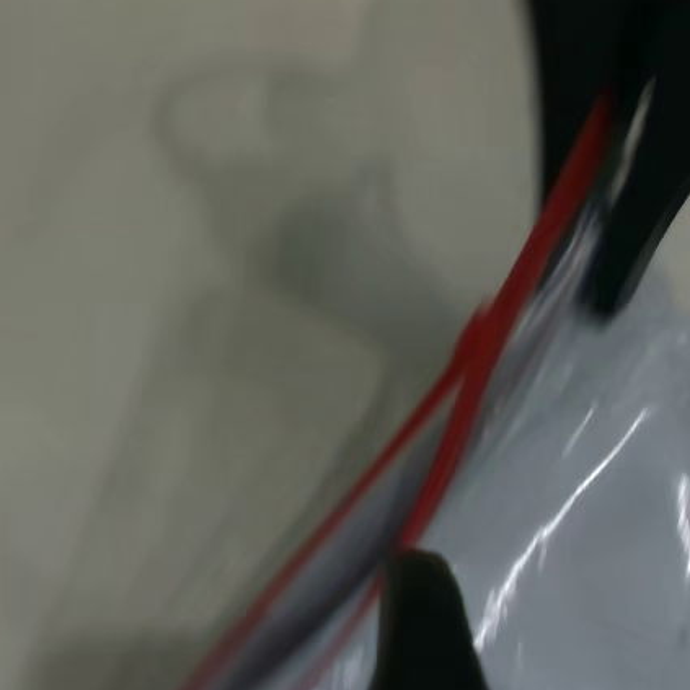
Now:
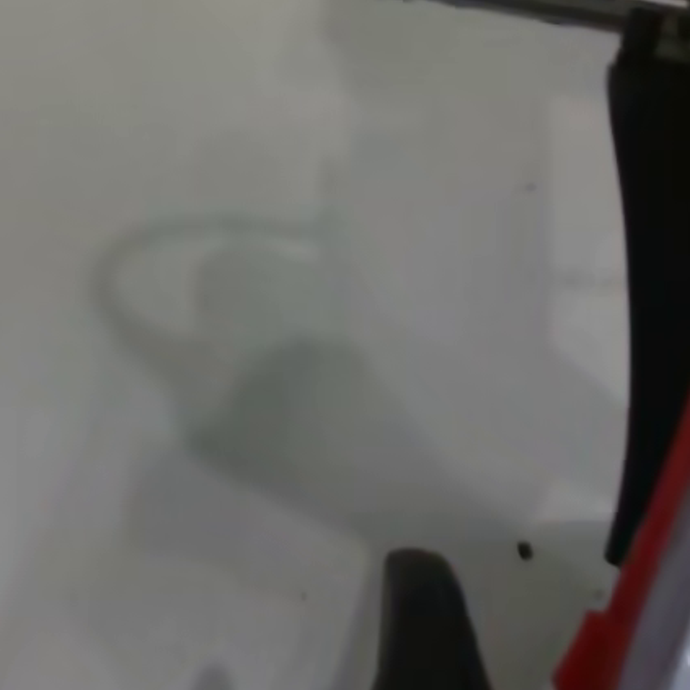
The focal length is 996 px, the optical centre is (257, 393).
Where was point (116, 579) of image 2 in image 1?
[179, 474]
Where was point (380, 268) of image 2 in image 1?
[395, 201]
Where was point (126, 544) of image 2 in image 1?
[186, 445]
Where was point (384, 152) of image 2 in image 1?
[397, 94]
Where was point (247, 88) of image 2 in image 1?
[274, 42]
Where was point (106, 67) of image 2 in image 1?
[150, 31]
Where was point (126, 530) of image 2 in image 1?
[185, 435]
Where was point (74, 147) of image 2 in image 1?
[126, 107]
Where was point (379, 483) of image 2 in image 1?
[394, 389]
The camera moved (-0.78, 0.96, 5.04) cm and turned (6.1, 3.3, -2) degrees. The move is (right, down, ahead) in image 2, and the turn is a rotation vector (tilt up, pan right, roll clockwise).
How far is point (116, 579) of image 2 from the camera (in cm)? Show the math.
Match in image 1: (179, 474)
Lens distortion: small
With the camera's turn undone = (179, 474) rotated by (-6.1, -3.3, 2) degrees = (115, 579)
Disparity in x = 115 - 116 = -1 px, too small to triangulate
Estimated depth ≈ 24.0 cm
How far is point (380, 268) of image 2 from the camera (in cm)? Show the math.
Match in image 1: (395, 201)
Lens distortion: small
With the camera's turn undone = (395, 201) rotated by (-6.1, -3.3, 2) degrees = (340, 314)
Disparity in y = 314 - 268 = 46 px
Pixels from centre = 314 - 393 = -79 px
Depth = (focal length · move down - pixels from centre · move ahead) / disparity = (996 · 0.96 - (-79) · 5.04) / 46 = (956.16 - (-398.16)) / 46 = 1354.32 / 46 = 29.4 cm
